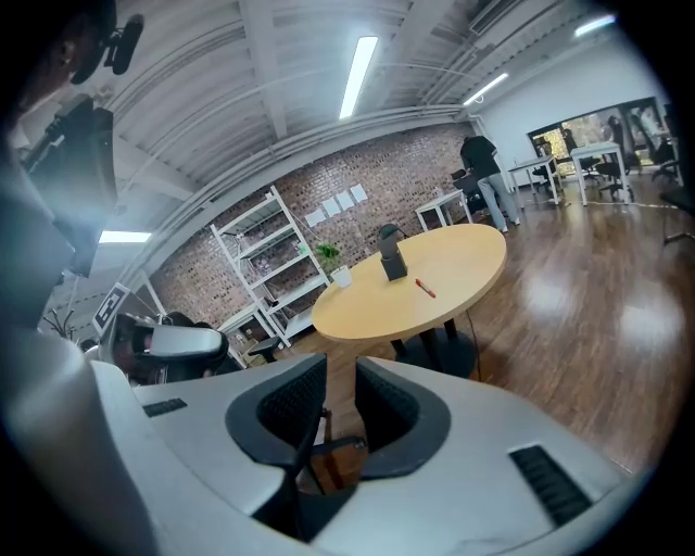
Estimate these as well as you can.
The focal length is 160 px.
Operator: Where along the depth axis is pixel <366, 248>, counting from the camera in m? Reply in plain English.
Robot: Somewhere near 2.68 m.
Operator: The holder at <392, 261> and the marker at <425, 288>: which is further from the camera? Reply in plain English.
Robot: That would be the holder.
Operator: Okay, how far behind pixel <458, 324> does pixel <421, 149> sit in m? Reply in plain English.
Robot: I'd say 1.56 m.
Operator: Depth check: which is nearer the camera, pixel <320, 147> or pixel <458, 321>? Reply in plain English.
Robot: Pixel <458, 321> is closer.
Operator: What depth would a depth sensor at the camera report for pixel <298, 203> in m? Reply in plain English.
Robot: 2.40 m, roughly.
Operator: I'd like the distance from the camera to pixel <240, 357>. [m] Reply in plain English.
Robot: It's roughly 2.09 m from the lens.
